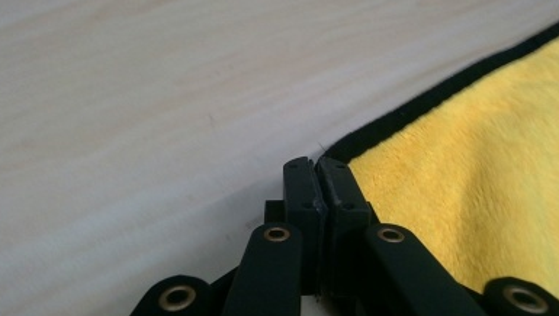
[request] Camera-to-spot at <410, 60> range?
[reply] 7.1 inches.
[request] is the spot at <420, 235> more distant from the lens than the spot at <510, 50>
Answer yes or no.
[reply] No.
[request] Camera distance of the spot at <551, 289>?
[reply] 4.7 inches.
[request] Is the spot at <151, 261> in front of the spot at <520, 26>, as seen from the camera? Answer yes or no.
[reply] Yes.
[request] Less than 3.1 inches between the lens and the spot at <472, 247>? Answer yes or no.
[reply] No.
